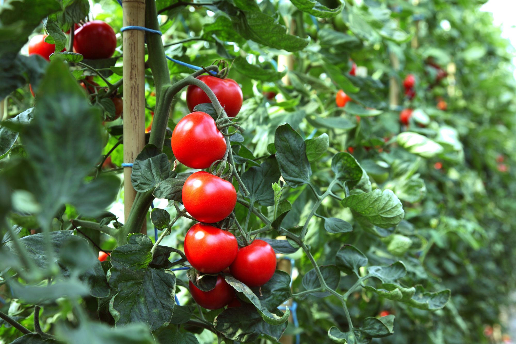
Query: Does the spot at (28, 73) lie beyond 390 millimeters of the camera?
Result: Yes
Query: How far are the green leaf near (58, 136) and the red tomato near (197, 141) from each other? Measure in millimetres. No need to be exact. Number only.
Result: 210
Query: How far is the spot at (284, 141) to the spot at (74, 184)? Measure in millimetres. No need to be exact. Number only.
Result: 336
Query: How much larger is the depth of the spot at (342, 165) than that of the red tomato near (197, 141)? Measure in millimetres. No need to be exact. Number only.
Result: 182
Query: Could you check if the green leaf near (58, 136) is closer to the camera than 770 millimeters?
Result: Yes
Query: Estimate the true distance between the spot at (342, 165) and the spot at (28, 73). Measure in millimetres. No need to be exact. Number only.
Result: 448
Query: Guess how far the spot at (74, 184) is from the lens. Measure in millimetres. No need to be exact. Number only.
Result: 404
